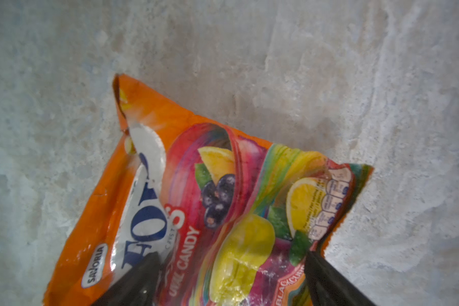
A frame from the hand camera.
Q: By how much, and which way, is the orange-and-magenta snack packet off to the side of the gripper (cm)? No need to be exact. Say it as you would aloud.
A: One centimetre to the left
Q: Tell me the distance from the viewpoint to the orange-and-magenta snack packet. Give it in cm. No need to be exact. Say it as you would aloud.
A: Eight centimetres
